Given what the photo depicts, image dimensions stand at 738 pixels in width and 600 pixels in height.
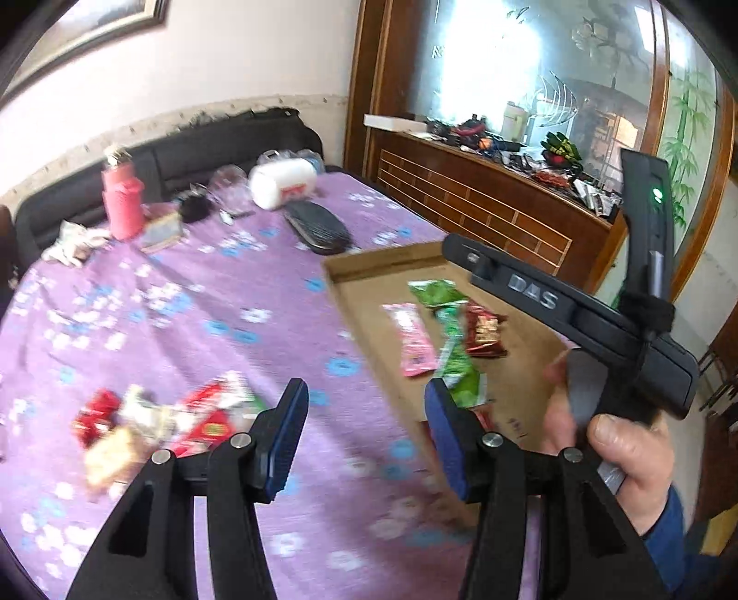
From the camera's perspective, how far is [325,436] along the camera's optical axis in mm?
199

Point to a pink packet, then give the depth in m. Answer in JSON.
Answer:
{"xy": [413, 339], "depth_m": 0.266}

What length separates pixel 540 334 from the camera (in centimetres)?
29.7

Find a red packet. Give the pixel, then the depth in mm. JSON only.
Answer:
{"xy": [482, 330], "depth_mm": 284}

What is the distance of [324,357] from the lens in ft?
0.88

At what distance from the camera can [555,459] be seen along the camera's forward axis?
6.4 centimetres

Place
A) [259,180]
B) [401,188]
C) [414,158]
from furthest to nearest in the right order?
[401,188] → [414,158] → [259,180]

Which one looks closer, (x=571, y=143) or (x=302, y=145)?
(x=571, y=143)

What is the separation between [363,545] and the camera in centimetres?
14.6

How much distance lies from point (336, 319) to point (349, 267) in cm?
7.1

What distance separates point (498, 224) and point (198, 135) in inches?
56.28

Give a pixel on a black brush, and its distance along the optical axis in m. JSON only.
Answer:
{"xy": [318, 226], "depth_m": 0.393}

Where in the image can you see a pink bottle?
(121, 203)

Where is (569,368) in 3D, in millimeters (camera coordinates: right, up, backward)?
(115, -33, -129)

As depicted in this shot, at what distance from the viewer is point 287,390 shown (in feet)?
0.34

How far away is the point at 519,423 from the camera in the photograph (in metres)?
0.23

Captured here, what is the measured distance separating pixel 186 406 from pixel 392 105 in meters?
1.56

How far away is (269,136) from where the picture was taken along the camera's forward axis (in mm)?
1236

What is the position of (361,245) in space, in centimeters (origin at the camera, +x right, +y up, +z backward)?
(-0.8, 9.7, -41.8)

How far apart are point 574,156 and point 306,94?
1.52 metres

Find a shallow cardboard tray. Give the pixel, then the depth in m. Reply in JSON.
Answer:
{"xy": [369, 319], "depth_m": 0.311}

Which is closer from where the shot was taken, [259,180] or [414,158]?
[259,180]
